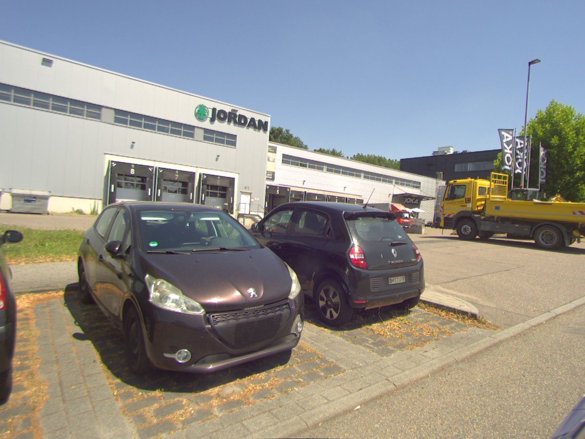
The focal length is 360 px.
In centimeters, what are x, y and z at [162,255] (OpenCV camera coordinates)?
(-119, 32, 336)

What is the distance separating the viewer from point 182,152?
32.9 meters

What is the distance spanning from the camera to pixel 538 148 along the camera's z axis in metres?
31.3

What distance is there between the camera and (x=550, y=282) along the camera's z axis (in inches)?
304

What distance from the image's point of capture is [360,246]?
183 inches

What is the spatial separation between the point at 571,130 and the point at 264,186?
90.4 feet

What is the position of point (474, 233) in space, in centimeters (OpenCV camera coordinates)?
(826, 60, 1627)

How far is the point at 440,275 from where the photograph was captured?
8001 mm

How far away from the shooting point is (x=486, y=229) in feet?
53.0

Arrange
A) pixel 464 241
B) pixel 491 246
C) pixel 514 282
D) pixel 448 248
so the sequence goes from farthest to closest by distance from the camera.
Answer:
pixel 464 241, pixel 491 246, pixel 448 248, pixel 514 282

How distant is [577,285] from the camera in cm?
739

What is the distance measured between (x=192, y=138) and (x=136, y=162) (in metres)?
5.53

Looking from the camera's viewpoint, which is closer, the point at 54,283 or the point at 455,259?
the point at 54,283

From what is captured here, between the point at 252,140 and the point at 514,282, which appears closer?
the point at 514,282

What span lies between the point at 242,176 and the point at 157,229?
1234 inches

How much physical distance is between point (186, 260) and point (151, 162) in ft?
99.9

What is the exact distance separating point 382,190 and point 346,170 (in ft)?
26.5

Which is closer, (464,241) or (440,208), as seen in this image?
(464,241)

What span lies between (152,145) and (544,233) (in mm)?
28772

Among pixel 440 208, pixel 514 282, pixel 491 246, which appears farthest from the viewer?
pixel 440 208

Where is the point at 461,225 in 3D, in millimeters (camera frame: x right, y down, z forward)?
(8172, 266, 17303)

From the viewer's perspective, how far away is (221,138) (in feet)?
129

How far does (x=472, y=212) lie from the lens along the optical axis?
16220 millimetres
